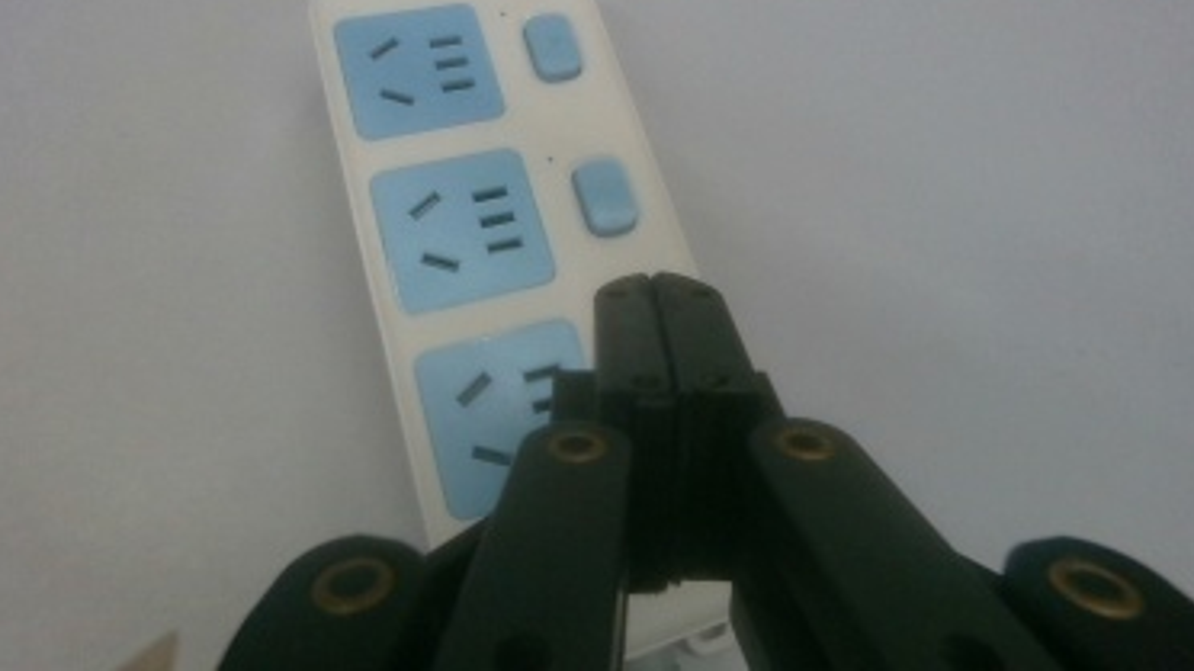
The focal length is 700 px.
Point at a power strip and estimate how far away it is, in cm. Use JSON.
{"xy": [502, 181], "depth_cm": 15.5}
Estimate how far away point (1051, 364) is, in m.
0.196
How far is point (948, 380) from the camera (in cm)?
18.9
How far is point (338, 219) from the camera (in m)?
0.176
